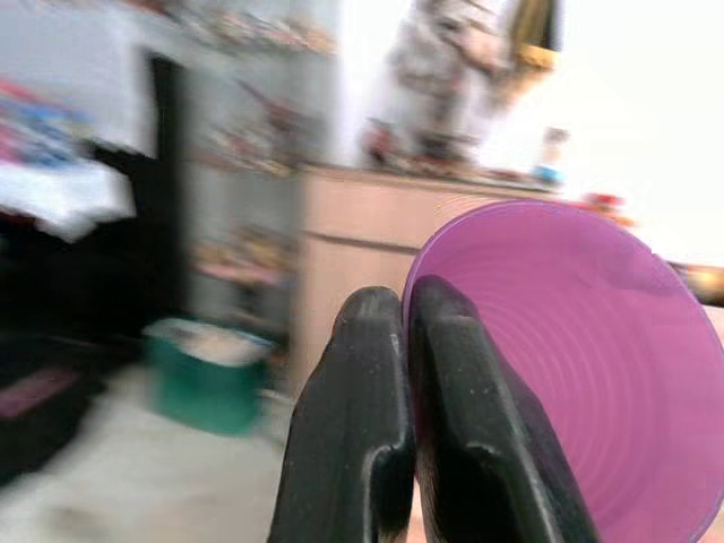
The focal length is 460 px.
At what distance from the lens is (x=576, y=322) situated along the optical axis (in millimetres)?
126

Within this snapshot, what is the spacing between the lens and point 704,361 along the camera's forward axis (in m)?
0.111

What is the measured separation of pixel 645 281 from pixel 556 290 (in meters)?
0.022

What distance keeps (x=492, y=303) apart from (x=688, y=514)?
2.41 inches

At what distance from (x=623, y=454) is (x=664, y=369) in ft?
0.078

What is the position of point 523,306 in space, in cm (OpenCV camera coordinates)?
(4.3, 0.9, 12.8)

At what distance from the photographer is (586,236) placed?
0.118m

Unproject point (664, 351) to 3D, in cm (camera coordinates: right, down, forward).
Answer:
(7.6, 2.0, 11.7)

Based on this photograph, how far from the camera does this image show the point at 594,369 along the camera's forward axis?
124 mm

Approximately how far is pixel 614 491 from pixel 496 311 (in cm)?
5.1

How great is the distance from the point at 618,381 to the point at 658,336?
0.61 inches

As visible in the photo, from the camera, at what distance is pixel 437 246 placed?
0.357ft

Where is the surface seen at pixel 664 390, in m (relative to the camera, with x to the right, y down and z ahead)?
(0.074, 0.029, 0.115)

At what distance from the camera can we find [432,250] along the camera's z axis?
0.356ft

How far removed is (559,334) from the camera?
12.7 centimetres

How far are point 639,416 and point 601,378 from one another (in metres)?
0.012

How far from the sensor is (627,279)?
0.393 ft

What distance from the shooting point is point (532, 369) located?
12.8 centimetres
